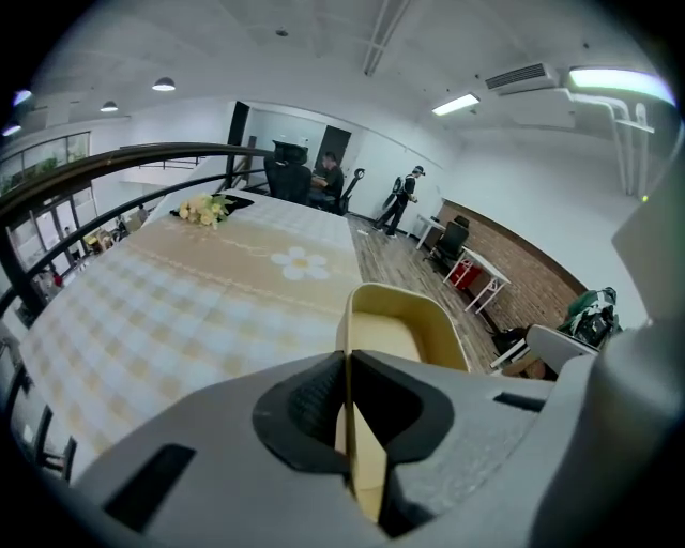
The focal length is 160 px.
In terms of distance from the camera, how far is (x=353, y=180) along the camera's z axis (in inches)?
94.32

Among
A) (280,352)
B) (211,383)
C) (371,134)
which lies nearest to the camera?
(211,383)

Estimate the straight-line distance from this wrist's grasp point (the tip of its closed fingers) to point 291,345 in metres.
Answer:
0.208

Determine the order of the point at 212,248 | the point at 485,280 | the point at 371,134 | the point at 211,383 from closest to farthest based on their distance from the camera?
the point at 211,383, the point at 212,248, the point at 485,280, the point at 371,134

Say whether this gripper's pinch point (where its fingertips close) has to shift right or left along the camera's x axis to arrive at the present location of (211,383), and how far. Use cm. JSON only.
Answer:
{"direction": "left", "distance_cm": 20.0}

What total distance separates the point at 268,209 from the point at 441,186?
4.723m

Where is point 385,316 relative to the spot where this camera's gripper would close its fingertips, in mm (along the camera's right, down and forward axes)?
(33, -11, 40)

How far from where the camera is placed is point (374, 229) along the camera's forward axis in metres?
3.810

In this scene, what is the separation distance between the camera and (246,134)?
158.25 inches

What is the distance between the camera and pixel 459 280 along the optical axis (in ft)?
8.967

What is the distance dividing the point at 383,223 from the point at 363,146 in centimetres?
196.2

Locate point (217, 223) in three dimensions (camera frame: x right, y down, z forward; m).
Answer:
(-0.467, -0.183, 0.501)

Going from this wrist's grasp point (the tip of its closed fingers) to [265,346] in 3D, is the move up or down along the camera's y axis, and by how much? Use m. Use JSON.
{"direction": "down", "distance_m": 0.076}

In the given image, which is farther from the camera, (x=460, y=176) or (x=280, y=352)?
(x=460, y=176)

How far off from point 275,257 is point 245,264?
9.4cm

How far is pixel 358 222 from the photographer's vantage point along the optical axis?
390.1 cm

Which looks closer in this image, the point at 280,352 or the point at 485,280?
the point at 280,352

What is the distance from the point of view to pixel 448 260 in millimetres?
3339

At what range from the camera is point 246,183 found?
11.869 feet

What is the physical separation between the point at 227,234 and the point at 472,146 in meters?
5.248

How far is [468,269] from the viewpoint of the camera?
2585 mm

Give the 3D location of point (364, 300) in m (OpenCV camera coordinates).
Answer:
(0.018, 0.025, 0.139)

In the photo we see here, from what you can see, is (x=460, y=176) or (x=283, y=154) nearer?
(x=283, y=154)

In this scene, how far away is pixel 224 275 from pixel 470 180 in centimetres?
466.9

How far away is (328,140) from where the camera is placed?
14.969 feet

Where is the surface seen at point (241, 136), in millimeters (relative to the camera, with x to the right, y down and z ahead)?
(-3199, -4274, 3676)

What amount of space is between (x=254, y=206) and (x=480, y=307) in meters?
3.487
